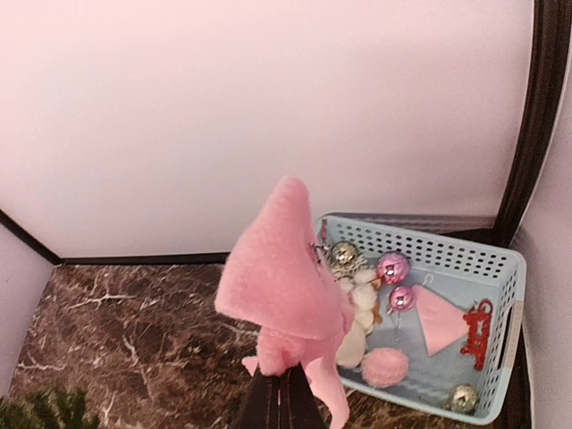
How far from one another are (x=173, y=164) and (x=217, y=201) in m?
0.096

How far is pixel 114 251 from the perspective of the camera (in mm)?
707

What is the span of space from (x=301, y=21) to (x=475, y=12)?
16.8 centimetres

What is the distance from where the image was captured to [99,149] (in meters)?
0.425

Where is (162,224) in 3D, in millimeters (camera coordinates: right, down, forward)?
(-225, 19, 567)

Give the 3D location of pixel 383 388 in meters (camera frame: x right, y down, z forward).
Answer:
(0.137, 0.224, 0.337)

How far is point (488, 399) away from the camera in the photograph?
0.762ft

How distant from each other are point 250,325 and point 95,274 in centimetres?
48.5

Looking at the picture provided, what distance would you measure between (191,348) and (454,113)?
0.518 m

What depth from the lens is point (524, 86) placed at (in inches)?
9.41

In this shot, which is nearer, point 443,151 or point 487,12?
point 487,12

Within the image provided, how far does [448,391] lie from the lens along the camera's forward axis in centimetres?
30.2

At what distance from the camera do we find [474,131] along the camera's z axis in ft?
0.996

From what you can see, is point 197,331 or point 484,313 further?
point 197,331

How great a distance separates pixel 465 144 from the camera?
320mm

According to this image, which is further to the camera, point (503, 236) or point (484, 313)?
point (503, 236)

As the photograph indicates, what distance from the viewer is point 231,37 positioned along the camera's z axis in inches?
10.69
